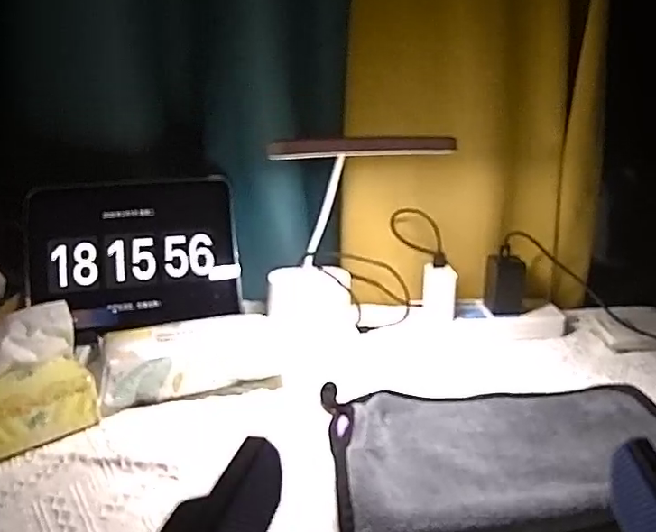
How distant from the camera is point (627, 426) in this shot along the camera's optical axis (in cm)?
42.6

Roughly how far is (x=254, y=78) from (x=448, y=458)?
44.5 cm

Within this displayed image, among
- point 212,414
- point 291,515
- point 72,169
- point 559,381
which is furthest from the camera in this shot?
point 72,169

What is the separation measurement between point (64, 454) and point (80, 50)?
45.1 cm

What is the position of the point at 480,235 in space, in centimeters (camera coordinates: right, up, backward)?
(18.5, 3.8, -65.9)

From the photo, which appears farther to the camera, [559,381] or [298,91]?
[298,91]

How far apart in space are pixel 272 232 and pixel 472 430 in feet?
1.11

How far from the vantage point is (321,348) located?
603mm

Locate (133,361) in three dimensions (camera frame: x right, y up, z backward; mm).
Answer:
(-185, -85, -494)

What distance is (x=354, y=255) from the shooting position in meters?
0.69

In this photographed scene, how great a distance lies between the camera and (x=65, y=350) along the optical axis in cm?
45.1

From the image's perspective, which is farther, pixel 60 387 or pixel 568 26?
pixel 568 26

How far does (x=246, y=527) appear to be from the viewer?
3.73 inches

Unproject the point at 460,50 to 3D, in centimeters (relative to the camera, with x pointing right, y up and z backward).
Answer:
(13.9, 24.2, -57.2)

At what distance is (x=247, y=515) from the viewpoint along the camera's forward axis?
0.315 ft

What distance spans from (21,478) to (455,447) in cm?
36.0

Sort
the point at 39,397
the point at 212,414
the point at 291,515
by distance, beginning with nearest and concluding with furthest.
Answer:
the point at 291,515 → the point at 39,397 → the point at 212,414

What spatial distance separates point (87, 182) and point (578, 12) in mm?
606

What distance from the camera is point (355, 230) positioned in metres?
0.68

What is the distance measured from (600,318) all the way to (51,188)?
2.260ft

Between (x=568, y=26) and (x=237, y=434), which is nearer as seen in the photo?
(x=237, y=434)

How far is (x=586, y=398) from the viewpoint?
479 mm

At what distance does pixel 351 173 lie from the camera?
0.65 meters
